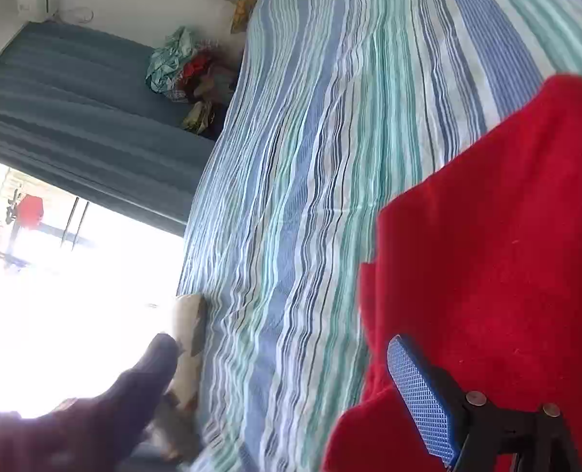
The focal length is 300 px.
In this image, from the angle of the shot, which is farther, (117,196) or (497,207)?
(117,196)

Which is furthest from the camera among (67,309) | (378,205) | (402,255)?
(67,309)

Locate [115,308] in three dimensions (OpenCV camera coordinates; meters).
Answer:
(-1.159, 0.468, 1.691)

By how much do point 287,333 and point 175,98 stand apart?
2052 millimetres

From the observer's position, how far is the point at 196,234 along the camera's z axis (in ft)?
2.801

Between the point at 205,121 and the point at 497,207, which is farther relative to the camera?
the point at 205,121

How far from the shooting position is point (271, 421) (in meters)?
0.291

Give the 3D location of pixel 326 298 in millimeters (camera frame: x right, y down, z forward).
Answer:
(35, 61, 288)

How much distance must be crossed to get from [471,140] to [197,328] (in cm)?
54.6

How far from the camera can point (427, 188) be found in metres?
0.199

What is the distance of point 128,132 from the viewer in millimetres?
1539

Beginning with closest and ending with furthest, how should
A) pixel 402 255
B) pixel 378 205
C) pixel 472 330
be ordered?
pixel 472 330 < pixel 402 255 < pixel 378 205

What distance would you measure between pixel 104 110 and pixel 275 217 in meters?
1.707

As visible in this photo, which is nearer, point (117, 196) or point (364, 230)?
point (364, 230)

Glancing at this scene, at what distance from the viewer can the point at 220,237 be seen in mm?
644

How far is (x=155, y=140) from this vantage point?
161.7 cm

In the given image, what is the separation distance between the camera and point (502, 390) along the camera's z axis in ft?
0.376

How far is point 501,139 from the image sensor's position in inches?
6.30

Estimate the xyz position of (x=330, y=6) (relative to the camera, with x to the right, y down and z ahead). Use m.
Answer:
(0.112, -0.640, 0.644)

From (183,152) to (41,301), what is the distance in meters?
1.378

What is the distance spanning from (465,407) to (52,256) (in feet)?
7.320

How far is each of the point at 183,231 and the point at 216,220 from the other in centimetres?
119.3

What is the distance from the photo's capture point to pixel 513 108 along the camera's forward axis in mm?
163
